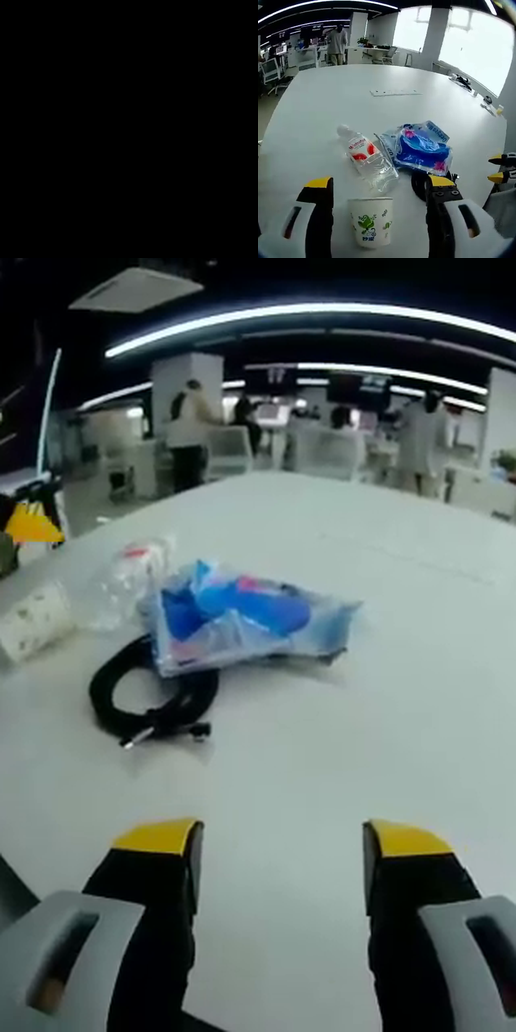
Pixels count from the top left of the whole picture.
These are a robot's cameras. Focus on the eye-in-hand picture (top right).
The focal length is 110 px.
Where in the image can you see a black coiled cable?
[420, 182]

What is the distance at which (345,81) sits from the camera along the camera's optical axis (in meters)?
0.543

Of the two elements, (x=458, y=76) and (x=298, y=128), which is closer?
(x=298, y=128)

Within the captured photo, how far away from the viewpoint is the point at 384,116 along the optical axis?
37.9cm

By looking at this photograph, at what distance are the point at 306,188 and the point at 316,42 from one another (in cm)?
326.7

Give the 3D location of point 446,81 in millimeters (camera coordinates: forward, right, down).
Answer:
(1082, 683, -534)

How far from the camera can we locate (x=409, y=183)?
22.7 centimetres

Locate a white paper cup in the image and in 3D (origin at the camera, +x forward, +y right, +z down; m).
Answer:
[371,221], at (0.114, -0.019, 0.126)

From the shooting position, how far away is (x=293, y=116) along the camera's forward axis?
0.293 metres

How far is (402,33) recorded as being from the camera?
3.097 meters

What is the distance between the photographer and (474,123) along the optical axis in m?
0.508

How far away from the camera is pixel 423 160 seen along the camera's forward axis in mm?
245

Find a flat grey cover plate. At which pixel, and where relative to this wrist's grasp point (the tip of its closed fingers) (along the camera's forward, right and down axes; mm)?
[396, 92], offset (409, 55, -226)

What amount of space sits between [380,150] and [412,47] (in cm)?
399.0

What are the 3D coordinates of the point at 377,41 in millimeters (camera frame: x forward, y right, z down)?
(4411, -390, -4347)

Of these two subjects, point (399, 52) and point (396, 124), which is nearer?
point (396, 124)

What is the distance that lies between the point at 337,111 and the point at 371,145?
21.7 centimetres

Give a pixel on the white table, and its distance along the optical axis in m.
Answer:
(365,102), 0.423 m

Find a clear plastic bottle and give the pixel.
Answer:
(367, 157)

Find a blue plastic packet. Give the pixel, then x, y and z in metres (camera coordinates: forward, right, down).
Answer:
(420, 147), at (0.255, 0.079, 0.044)

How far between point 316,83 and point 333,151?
0.459m

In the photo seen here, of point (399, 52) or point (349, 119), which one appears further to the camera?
point (399, 52)

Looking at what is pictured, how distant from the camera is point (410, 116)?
408 mm
